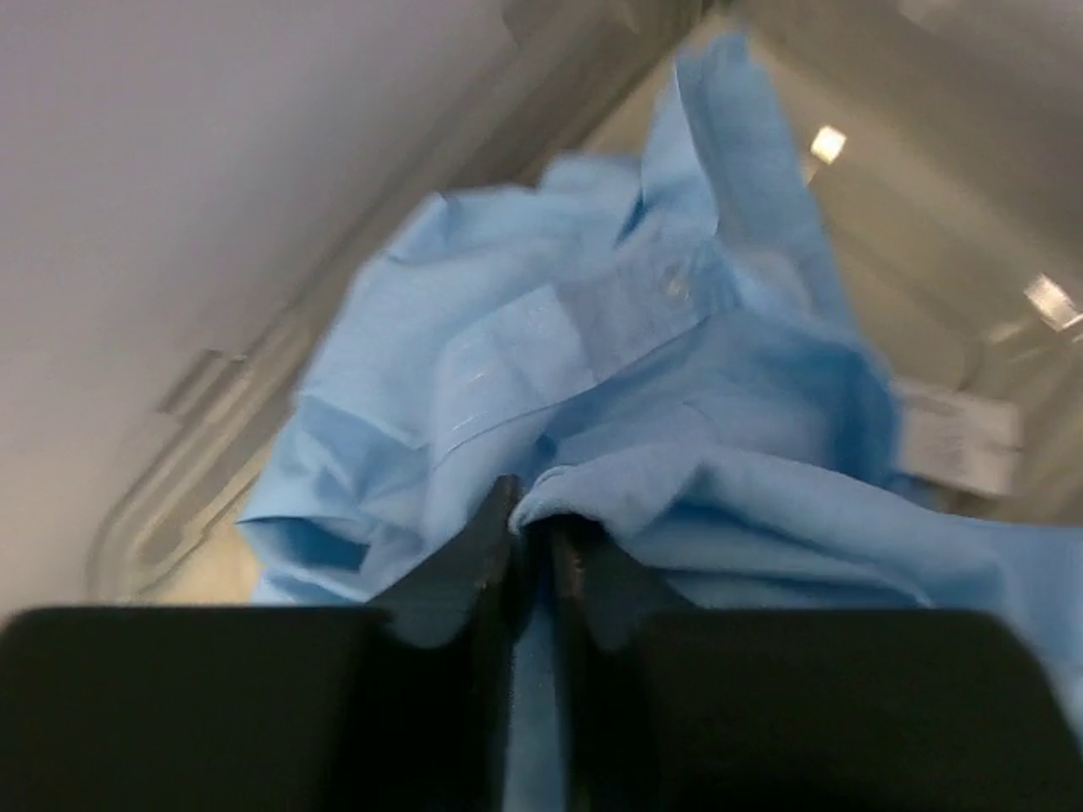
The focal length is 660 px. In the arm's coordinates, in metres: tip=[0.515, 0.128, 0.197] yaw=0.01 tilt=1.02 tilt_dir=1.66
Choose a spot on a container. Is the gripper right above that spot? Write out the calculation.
Container: pixel (215, 376)
Where the gripper would land: (588, 506)
Offset right in the picture ≈ -0.156 m
Offset up in the picture ≈ 0.054 m
Picture right, in the arm's axes = (cos(yaw), sin(yaw)) = (cos(0.01), sin(0.01)) = (1.000, 0.010)
Picture up, in the arm's axes = (-sin(yaw), cos(yaw)) = (-0.010, 1.000)
Move = offset right × picture right + offset up × picture up = -0.156 × (1.000, 0.010) + 0.054 × (-0.010, 1.000) = (-0.157, 0.052) m
Goal = tip + move = (0.515, 0.128) + (-0.157, 0.052) = (0.358, 0.180) m
Distance to move = √((-0.157)² + 0.052²) = 0.165 m
Lined up (within 0.02 m)? 0.165 ≥ 0.02, so no
